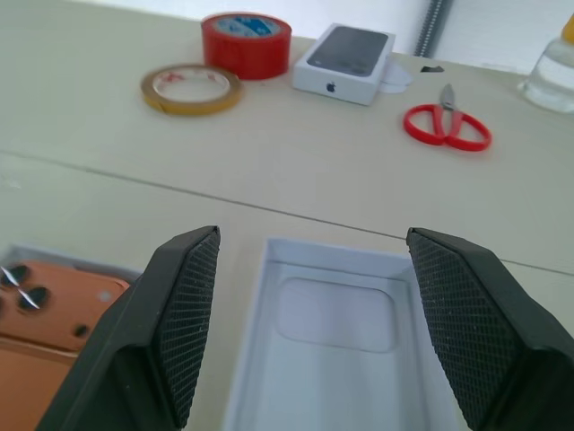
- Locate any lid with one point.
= 336,314
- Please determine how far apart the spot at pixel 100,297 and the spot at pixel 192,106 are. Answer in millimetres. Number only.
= 230
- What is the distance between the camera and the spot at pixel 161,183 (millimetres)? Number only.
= 280
